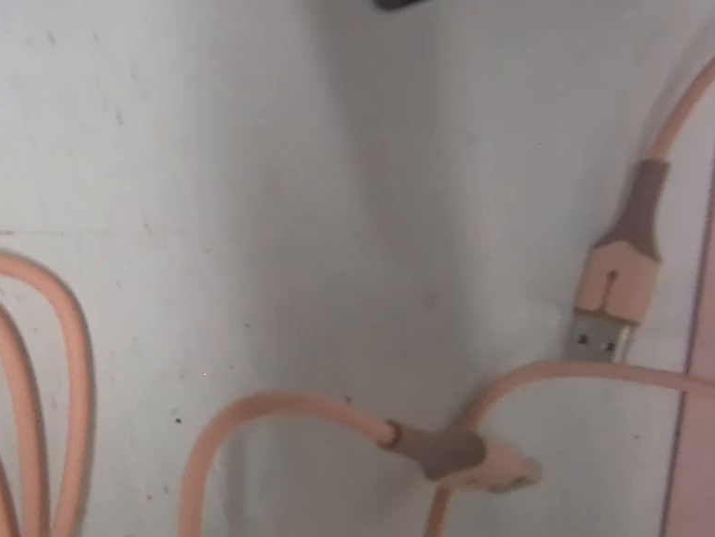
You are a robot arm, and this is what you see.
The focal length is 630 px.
(1) in the picture how much farther away the small plug at <450, 453> is than the spot at pixel <313, 365>
Report lengths in millimetres. Roughly is fine. Format: JSON
Solution: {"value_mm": 22}
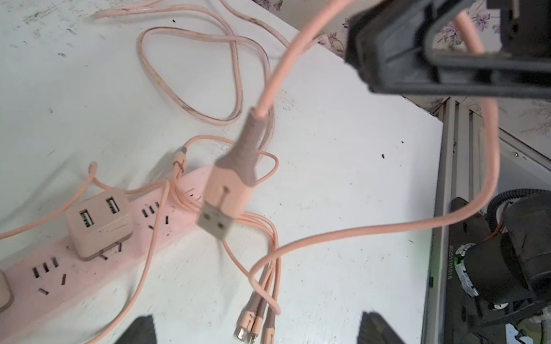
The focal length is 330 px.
(2) in the picture how much farther away the spot at pixel <269, 199> is than the pink power strip at <38, 287>
Report lengths in millimetres. Roughly is fine. Format: JSON
Solution: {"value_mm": 136}
